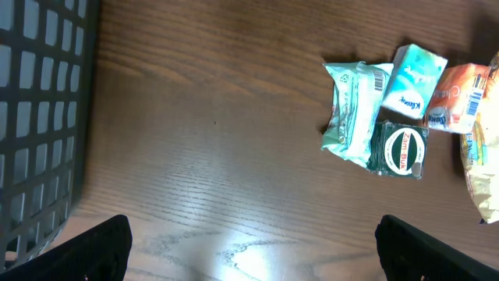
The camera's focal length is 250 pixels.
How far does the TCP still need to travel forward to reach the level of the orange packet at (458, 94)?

200 mm from the fingertips.

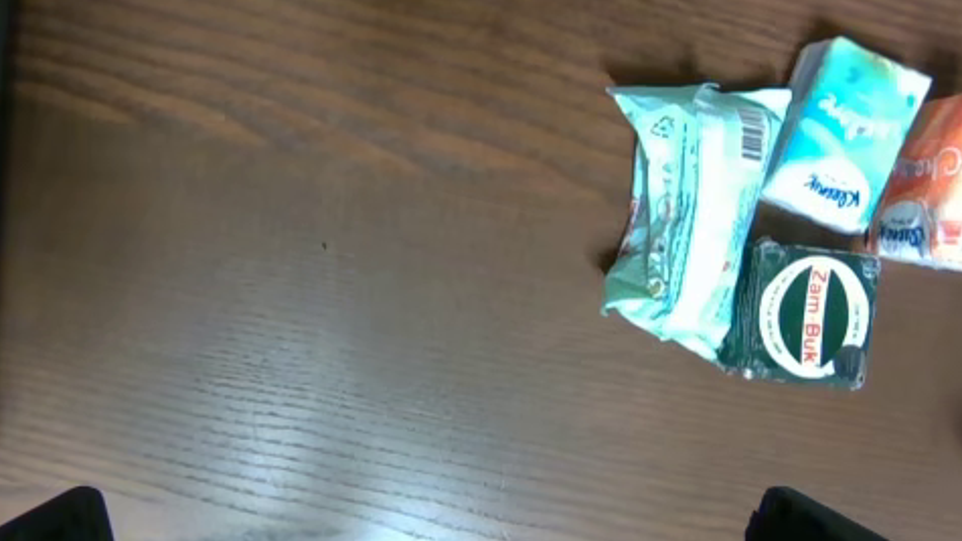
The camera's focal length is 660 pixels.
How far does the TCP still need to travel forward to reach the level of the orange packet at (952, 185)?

197 mm from the fingertips.

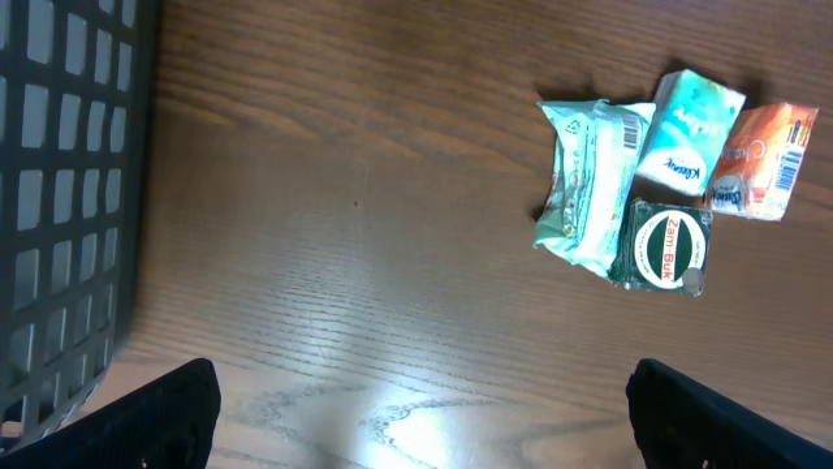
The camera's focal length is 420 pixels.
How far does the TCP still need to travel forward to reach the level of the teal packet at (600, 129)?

211 mm from the fingertips.

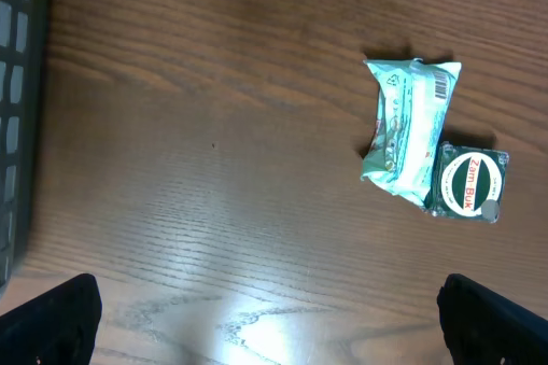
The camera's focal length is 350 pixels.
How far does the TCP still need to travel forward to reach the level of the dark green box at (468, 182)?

196 mm from the fingertips.

